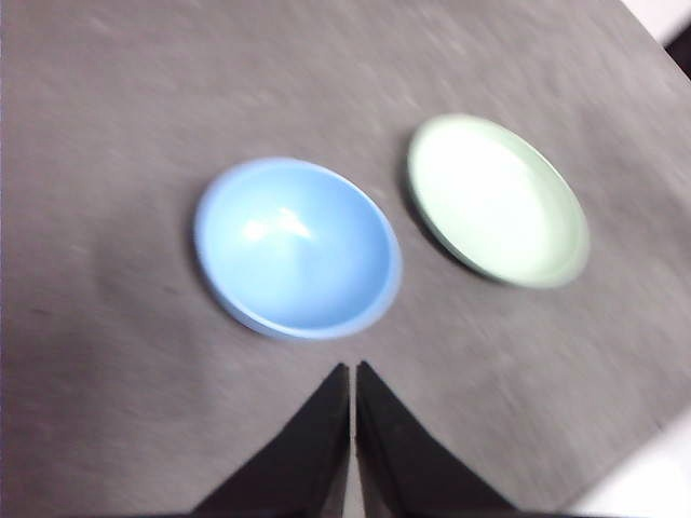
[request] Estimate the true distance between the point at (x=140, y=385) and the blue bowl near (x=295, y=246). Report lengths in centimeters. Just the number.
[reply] 14.5
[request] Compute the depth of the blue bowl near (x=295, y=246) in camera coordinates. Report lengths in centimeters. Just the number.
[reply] 37.8
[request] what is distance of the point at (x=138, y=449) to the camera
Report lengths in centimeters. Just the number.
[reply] 27.8
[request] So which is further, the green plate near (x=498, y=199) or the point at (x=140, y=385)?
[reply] green plate near (x=498, y=199)
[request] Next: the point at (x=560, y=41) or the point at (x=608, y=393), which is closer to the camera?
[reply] point at (x=608, y=393)
